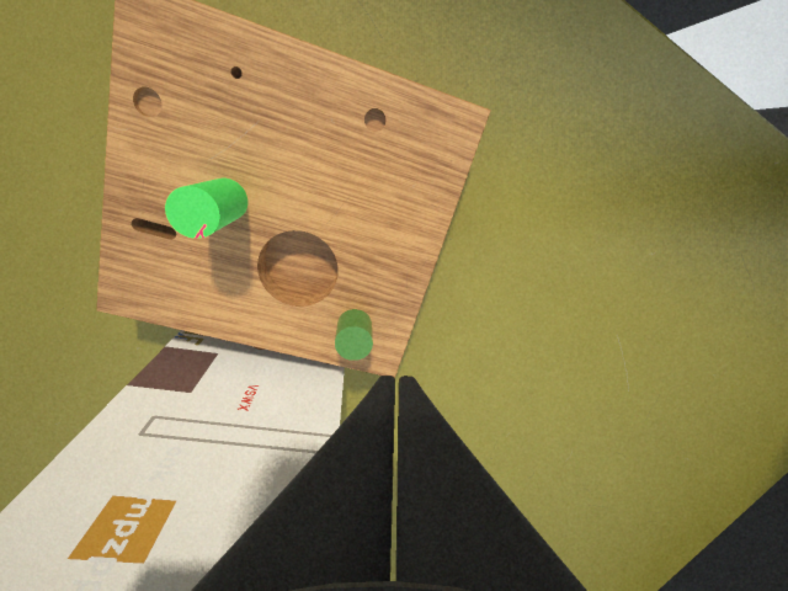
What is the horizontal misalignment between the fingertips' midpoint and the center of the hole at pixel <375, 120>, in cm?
Approx. 8 cm
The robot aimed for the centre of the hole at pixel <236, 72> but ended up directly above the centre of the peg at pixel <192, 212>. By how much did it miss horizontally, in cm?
Approx. 5 cm
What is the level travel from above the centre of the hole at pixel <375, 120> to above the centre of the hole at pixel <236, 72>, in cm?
Approx. 6 cm
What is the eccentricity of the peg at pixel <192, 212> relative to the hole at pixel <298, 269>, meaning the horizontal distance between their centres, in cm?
Approx. 4 cm
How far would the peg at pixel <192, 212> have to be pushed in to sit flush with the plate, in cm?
Approx. 4 cm
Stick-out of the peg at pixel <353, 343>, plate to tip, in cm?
Approx. 2 cm
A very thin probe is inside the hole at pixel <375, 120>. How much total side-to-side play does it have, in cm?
Approx. 1 cm
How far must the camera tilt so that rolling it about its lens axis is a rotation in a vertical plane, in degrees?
Approx. 69°
